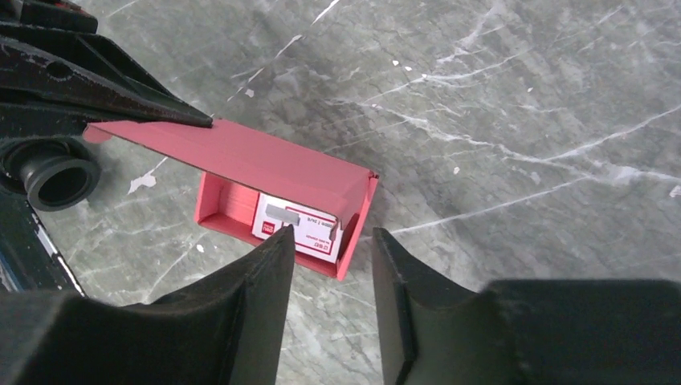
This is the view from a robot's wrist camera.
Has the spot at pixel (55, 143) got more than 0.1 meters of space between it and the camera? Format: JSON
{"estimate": true}
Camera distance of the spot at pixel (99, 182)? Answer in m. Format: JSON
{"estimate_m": 0.330}
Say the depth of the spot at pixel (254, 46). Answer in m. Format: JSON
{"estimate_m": 0.290}
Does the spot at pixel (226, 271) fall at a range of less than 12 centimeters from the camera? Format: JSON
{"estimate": true}
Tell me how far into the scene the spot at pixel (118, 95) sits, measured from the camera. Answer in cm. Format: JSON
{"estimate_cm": 17.7}
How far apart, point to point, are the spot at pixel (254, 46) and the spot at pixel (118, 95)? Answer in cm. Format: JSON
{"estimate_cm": 13.9}
